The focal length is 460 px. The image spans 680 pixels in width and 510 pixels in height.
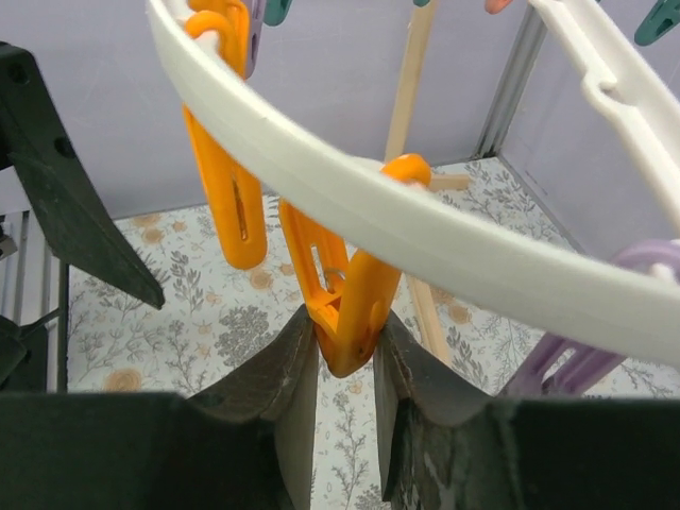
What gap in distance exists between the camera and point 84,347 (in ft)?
1.74

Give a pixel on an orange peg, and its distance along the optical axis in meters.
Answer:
(352, 308), 0.112 meters

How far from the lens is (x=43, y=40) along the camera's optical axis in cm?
50.9

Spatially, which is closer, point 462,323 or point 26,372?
point 26,372

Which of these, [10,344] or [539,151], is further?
[539,151]

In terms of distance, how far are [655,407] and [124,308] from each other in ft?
2.00

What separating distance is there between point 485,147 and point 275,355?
2.717ft

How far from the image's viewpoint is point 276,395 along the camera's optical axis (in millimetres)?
79

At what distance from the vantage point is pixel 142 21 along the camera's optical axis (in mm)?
528

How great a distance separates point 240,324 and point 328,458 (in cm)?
19.1

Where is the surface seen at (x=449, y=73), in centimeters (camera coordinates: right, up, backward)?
(17.4, 28.6, -72.2)

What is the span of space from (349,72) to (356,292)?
618 millimetres

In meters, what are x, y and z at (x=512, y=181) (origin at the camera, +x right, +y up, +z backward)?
(0.299, 0.128, -0.790)

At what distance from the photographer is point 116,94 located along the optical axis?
0.58 meters

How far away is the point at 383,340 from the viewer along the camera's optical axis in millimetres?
119

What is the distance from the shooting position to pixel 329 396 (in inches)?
20.17

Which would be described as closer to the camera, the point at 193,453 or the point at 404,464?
the point at 193,453

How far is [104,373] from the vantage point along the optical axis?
20.09 inches
